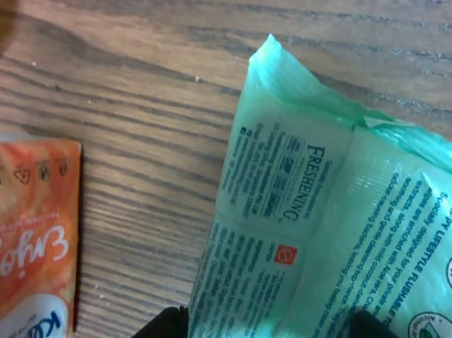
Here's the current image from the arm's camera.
### Work out how the tool tip must move in its own frame to touch the slim red packet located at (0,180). Answer in cm. Use signs: + is right and down and forward.
(-6.9, -3.7, 1.2)

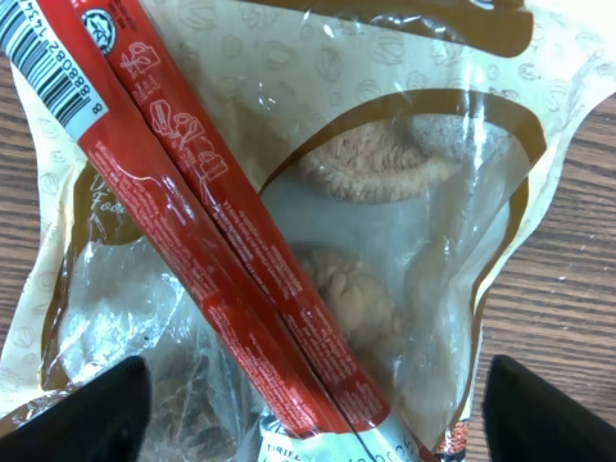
### Work out how the tool tip must move in its own frame to touch the white barcode label located at (14,23). Answer in cm. Use signs: + is right and down and forward.
(-4.7, -7.3, 0.3)

